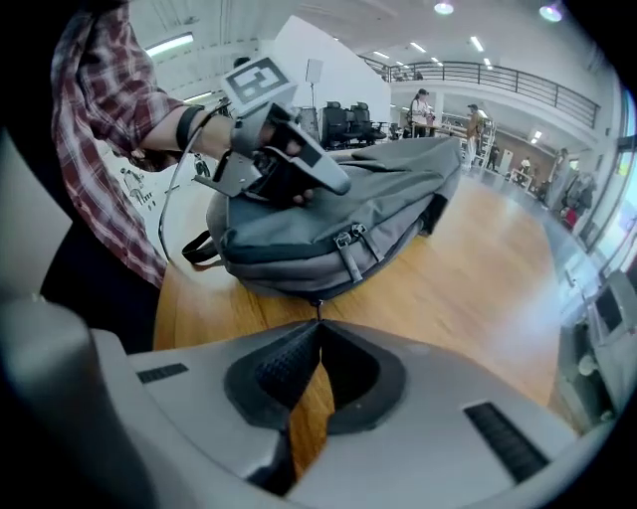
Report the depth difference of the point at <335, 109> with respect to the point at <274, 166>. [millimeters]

Depth difference is 2368 mm.

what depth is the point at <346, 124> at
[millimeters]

2751 mm from the camera.

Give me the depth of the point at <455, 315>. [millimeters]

Roughly 129 mm.

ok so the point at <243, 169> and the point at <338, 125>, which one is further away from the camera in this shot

That's the point at <338, 125>.

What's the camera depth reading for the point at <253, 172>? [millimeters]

About 146 mm from the camera.

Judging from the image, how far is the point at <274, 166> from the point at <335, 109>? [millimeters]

3755 mm

